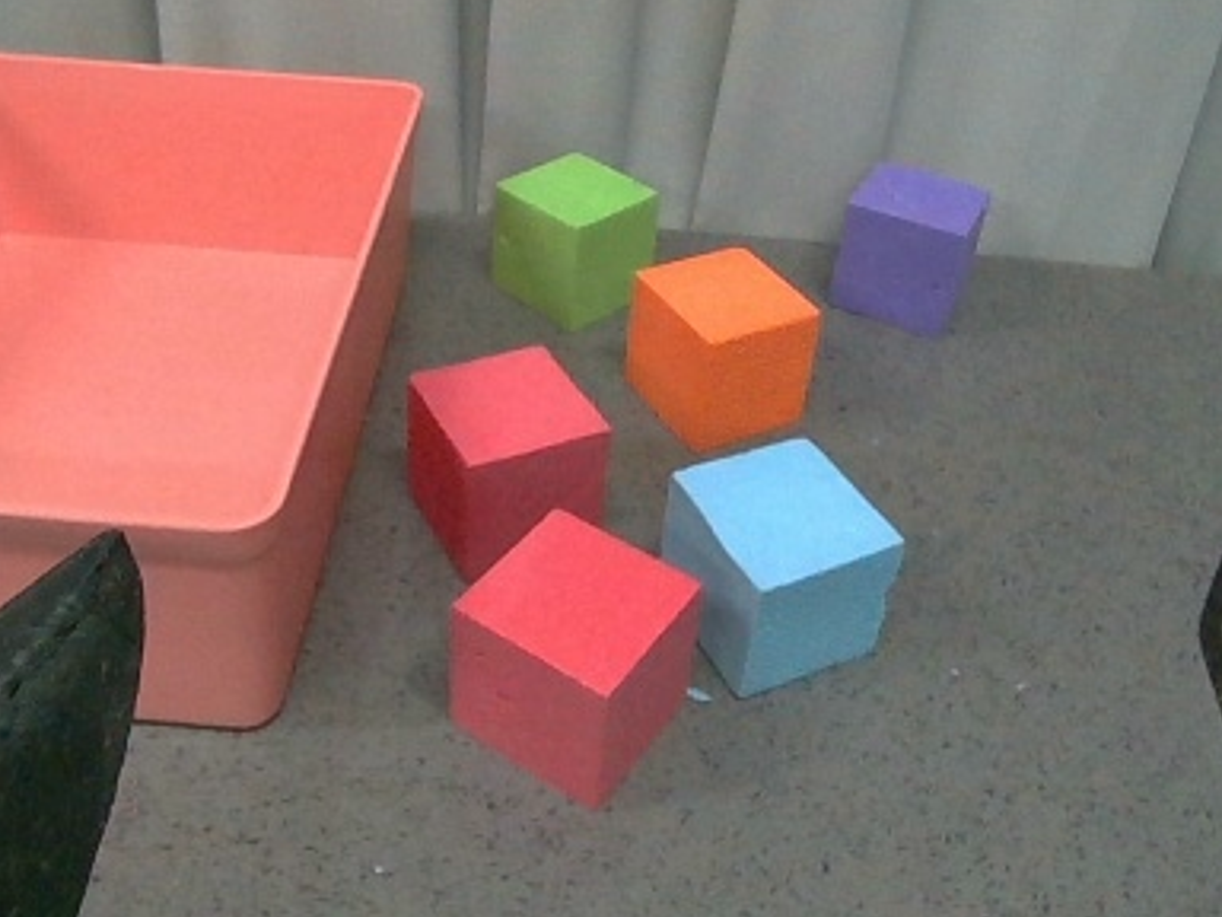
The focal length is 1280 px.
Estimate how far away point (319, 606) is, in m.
0.476
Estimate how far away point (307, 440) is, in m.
0.401
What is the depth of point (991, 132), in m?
0.698
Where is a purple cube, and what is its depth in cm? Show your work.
Pixel: (911, 221)
Endpoints: (886, 320), (926, 173)
Size in pixels = sqrt((926 - 886)^2 + (320 - 173)^2) = 152 px
Real size: about 8.0 cm
Distance from the camera = focal length * real size / size in pixels = 1280 * 8.0 / 152 = 67.4 cm
